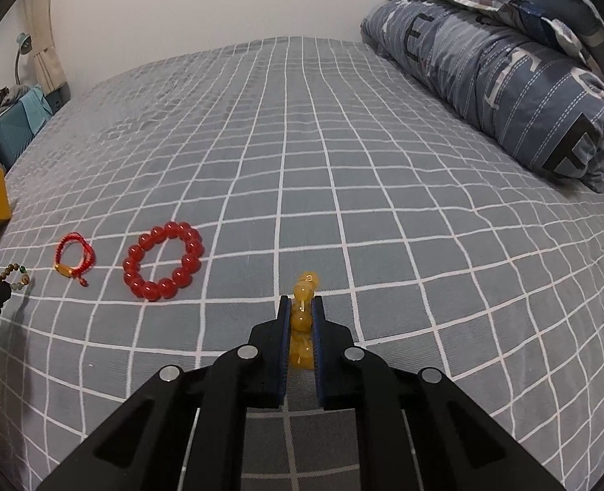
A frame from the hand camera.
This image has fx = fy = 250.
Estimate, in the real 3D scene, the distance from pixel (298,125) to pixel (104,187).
0.298m

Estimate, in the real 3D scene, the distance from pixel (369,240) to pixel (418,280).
0.049m

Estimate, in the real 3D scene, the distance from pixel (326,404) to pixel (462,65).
0.575m

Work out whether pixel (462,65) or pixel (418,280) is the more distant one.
Pixel (462,65)

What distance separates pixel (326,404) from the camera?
0.059m

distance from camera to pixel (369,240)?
0.190m

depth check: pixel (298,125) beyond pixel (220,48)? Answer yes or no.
No

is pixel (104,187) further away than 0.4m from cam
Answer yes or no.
No

